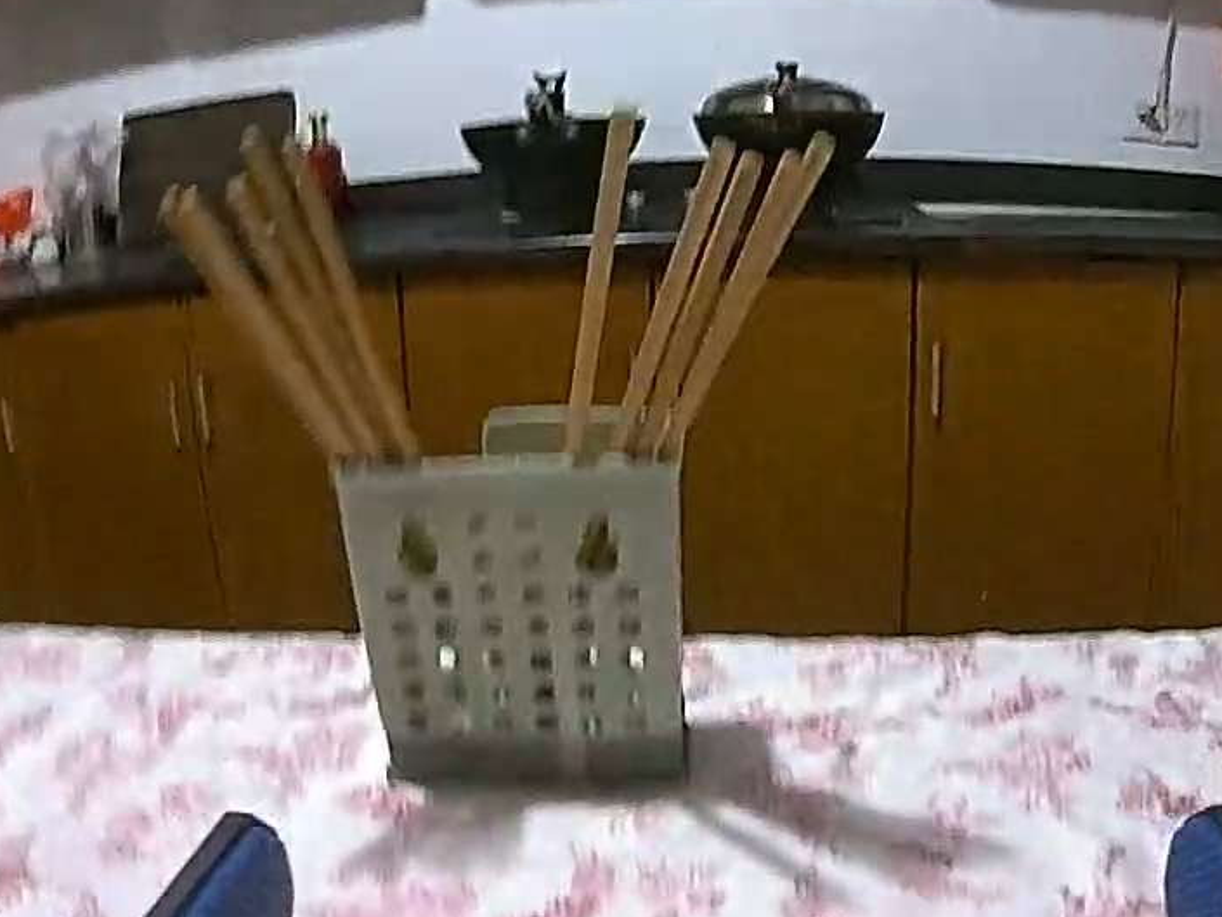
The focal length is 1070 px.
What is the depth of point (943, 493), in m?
1.62
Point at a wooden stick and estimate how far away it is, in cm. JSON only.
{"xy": [184, 215], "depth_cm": 30.7}
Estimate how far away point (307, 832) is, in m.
0.40
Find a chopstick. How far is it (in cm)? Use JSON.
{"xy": [742, 177], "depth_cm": 31.7}
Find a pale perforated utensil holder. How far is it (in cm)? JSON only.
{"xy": [512, 576], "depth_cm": 40.4}
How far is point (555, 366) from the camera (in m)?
1.56
